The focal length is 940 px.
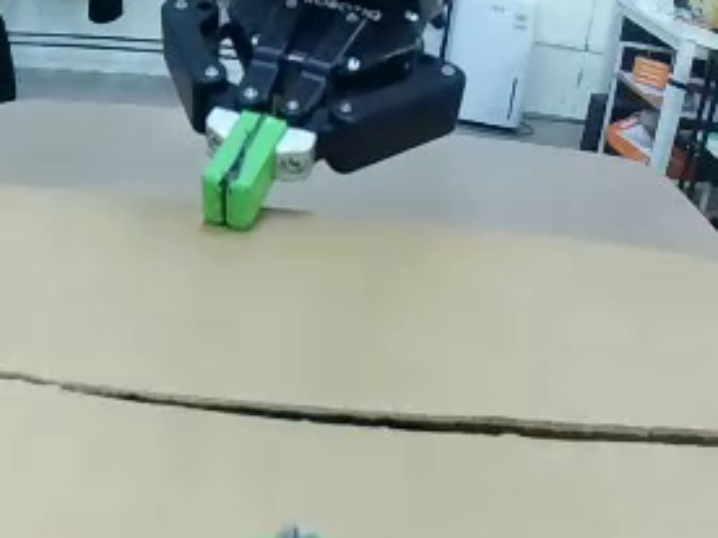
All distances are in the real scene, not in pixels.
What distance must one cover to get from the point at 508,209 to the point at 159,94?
336.1 cm

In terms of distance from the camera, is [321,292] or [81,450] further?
[321,292]

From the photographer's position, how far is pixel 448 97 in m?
0.35

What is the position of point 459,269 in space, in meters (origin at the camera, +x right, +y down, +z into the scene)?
(0.033, 0.000, 0.307)

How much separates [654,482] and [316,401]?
8.5 cm

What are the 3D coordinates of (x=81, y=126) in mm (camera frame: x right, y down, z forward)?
(-221, -118, 719)

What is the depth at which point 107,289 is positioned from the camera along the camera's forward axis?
26.7 centimetres

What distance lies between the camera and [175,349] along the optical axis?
0.24m

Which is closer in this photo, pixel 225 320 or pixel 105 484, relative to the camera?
pixel 105 484

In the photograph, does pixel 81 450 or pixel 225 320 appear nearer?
pixel 81 450

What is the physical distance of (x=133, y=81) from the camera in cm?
389.3

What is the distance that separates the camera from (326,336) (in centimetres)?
25.7

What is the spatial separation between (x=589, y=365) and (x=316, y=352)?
0.258 feet

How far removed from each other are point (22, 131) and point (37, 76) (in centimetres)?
346.3

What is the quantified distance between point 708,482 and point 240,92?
21.1 cm

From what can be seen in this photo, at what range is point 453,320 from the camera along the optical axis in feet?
0.90

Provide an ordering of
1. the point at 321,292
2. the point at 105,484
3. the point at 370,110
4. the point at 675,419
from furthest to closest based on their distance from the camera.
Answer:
the point at 370,110 → the point at 321,292 → the point at 675,419 → the point at 105,484

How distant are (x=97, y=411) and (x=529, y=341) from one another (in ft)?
0.41

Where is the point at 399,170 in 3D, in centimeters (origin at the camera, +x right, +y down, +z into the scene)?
(3.1, -7.5, 70.3)

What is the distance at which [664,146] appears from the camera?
2847 millimetres

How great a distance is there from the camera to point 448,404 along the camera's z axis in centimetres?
23.3

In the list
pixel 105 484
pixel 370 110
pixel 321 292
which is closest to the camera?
pixel 105 484

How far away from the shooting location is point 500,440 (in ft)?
0.73
